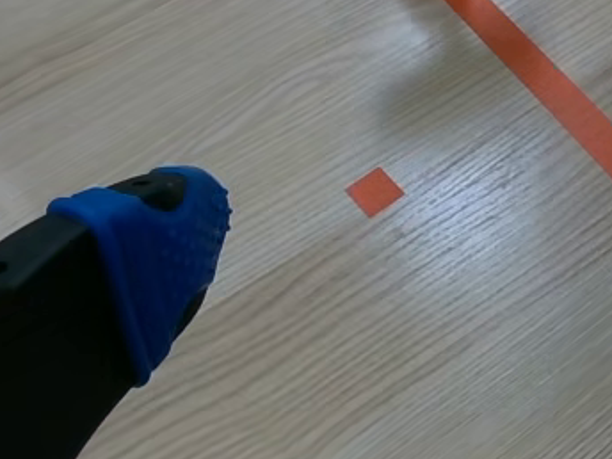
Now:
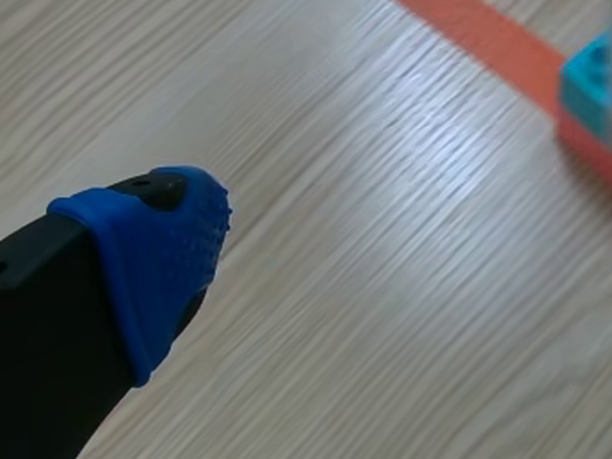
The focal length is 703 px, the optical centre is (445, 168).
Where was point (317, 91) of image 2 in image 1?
out of view
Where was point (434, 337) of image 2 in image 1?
[297, 32]
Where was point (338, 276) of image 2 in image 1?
[258, 0]
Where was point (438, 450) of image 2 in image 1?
[280, 78]
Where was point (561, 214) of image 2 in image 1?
out of view
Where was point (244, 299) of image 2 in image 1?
[207, 3]
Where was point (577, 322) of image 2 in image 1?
[370, 37]
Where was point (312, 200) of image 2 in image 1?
out of view
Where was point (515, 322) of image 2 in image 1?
[339, 32]
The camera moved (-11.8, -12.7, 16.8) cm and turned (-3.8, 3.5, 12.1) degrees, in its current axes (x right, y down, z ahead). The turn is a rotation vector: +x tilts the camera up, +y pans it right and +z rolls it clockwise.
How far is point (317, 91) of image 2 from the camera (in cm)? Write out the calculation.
In image 1: out of view, so can't triangulate
Depth by eye ≈ 24.1 cm
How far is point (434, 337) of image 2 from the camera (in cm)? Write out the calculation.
In image 1: (297, 32)
Lens distortion: small
Without the rotation = (297, 32) rotated by (3.8, -3.5, -12.1) degrees = (218, 21)
Shift in y = 21 - 337 = -316 px
Pixels from centre = 21 - 168 = -147 px
Depth = (focal length * move down - pixels from centre * move ahead) / shift = (703 * (-12.7) - (-147) * 16.8) / (-316) = (-8928.1 - (-2469.6)) / (-316) = -6458.5 / (-316) = 20.4 cm
